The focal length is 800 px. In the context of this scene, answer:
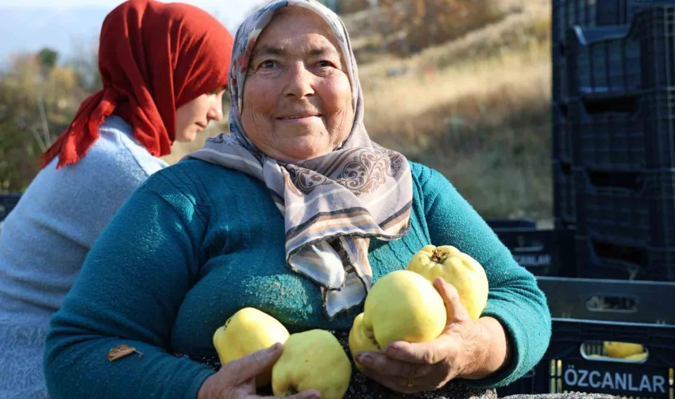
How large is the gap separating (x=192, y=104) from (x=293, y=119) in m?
0.88

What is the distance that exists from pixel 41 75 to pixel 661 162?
15170 mm

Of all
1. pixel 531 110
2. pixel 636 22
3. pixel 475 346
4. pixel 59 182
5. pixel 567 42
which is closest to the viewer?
pixel 475 346

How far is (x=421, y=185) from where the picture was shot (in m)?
2.19

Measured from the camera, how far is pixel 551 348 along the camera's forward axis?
263 centimetres

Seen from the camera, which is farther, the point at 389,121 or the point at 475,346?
the point at 389,121

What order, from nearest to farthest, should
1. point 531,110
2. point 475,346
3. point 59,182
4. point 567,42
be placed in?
point 475,346 < point 59,182 < point 567,42 < point 531,110

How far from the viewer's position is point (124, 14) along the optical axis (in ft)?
8.84

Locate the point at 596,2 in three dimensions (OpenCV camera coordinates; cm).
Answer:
(167, -127, 513)

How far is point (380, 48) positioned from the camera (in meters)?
25.8

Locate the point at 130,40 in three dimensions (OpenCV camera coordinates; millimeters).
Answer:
(-703, -539, 2705)

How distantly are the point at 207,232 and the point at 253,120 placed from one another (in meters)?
0.37

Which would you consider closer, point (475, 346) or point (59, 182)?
point (475, 346)

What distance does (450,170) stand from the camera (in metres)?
13.2

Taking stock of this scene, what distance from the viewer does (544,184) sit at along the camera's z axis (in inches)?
497

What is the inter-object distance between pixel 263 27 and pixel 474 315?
917 mm

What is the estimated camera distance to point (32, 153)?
9.12 m

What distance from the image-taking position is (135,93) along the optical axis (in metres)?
2.67

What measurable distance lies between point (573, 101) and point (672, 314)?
5.82 feet

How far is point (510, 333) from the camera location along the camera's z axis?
6.20 ft

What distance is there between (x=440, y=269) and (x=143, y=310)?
67 centimetres

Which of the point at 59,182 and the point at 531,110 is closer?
the point at 59,182

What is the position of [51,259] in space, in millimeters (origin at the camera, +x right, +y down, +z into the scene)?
(-869, 184, 2418)
